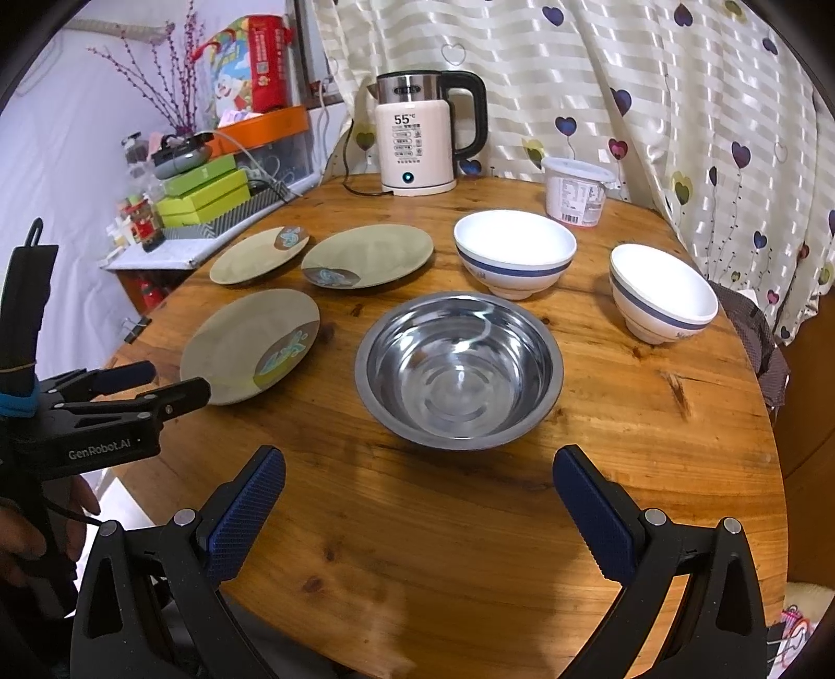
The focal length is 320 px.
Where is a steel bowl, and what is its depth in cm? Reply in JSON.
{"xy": [456, 371], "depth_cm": 23.0}
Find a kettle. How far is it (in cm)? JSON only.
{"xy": [416, 116], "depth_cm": 42.2}
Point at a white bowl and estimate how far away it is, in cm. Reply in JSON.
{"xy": [509, 262], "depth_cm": 23.2}
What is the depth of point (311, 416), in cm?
22.0
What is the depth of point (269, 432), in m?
0.211
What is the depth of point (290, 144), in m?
0.665
